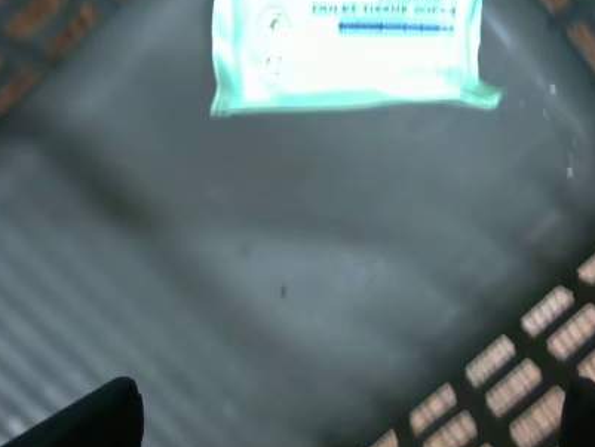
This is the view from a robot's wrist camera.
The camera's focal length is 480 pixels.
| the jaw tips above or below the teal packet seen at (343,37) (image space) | below |
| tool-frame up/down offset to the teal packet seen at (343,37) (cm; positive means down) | -6 |
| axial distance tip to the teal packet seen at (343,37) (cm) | 15 |
